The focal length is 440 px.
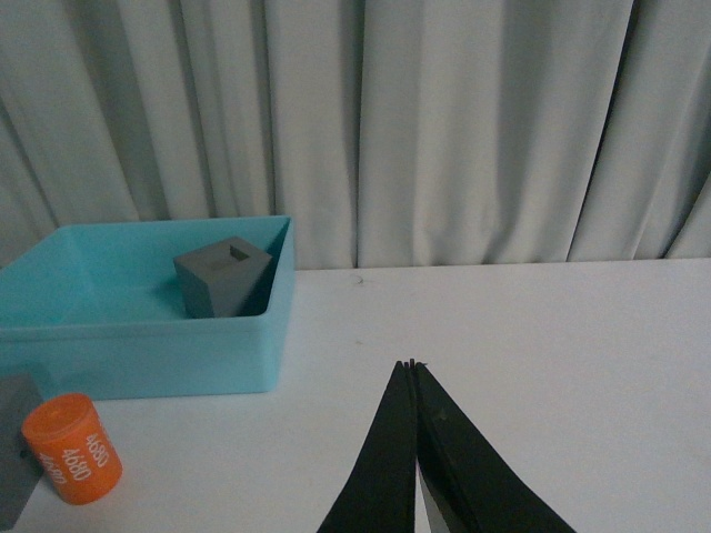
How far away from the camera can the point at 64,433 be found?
33.6 cm

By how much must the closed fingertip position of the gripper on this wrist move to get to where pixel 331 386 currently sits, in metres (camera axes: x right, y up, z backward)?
(-0.035, -0.104, -0.386)

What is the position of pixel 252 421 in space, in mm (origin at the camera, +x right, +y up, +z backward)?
(-105, -151, -445)

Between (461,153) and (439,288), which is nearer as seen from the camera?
(461,153)

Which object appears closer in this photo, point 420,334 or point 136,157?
point 420,334

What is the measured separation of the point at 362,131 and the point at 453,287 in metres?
0.263

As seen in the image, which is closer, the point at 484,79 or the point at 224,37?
the point at 224,37

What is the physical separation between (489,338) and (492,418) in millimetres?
133

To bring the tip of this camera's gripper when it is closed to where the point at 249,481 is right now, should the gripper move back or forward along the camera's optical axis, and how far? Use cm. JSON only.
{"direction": "forward", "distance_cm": 28.6}

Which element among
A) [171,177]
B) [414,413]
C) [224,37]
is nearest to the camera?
[414,413]

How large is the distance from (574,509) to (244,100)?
0.548 meters

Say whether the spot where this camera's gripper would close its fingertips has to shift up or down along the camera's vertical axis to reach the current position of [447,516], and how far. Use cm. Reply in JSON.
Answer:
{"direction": "down", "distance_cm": 1.7}

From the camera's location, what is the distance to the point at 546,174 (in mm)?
622

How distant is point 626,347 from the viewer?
53.5 centimetres

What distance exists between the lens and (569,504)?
0.362 m

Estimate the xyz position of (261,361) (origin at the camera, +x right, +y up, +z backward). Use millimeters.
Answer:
(-96, -91, -448)

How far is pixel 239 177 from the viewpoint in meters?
0.601

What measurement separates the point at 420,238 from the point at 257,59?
334 millimetres

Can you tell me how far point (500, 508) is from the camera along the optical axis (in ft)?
0.197

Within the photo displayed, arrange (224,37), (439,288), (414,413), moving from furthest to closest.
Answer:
(439,288) → (224,37) → (414,413)

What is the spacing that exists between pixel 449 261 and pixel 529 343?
0.209 meters

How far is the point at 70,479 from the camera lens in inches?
13.89

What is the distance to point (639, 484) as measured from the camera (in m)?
0.377

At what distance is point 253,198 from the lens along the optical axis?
0.623 metres

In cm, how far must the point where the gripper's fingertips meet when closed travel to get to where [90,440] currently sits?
35.3

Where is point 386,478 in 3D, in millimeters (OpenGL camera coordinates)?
(4, -31, -66)

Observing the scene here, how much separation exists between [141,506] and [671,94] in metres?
0.734
